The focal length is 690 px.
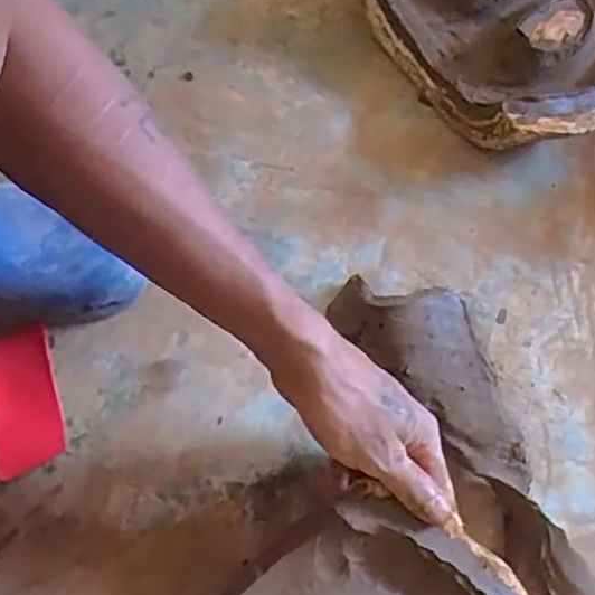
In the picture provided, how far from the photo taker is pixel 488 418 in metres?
0.480

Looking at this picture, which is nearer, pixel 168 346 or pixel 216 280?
pixel 216 280

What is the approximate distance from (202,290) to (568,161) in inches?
14.52

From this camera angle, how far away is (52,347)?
52.7cm

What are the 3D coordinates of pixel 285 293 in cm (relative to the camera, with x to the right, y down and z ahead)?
(-0.6, -0.2, 38.7)

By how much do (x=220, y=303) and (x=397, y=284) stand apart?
7.62 inches

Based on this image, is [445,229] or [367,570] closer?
[367,570]

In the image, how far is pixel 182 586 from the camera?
0.465 metres

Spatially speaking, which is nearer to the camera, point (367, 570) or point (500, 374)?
point (367, 570)

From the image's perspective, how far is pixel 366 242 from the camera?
21.98 inches

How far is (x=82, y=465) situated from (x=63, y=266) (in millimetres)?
139

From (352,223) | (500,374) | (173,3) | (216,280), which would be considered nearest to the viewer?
(216,280)

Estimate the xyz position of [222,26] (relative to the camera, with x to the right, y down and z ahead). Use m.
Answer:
(-0.068, -0.249, 0.651)

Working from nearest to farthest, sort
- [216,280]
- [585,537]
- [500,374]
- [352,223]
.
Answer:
[216,280], [585,537], [500,374], [352,223]

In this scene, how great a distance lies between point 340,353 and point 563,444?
20.3 centimetres

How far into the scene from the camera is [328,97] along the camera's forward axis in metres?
0.619

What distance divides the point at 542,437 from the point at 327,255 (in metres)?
0.217

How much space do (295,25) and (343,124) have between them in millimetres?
120

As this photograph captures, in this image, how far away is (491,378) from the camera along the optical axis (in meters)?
0.497

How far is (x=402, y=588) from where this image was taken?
16.30 inches

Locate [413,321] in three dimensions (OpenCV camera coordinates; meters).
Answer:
(0.085, 0.018, 0.498)

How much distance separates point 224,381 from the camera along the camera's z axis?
20.39 inches

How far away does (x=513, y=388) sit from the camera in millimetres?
504
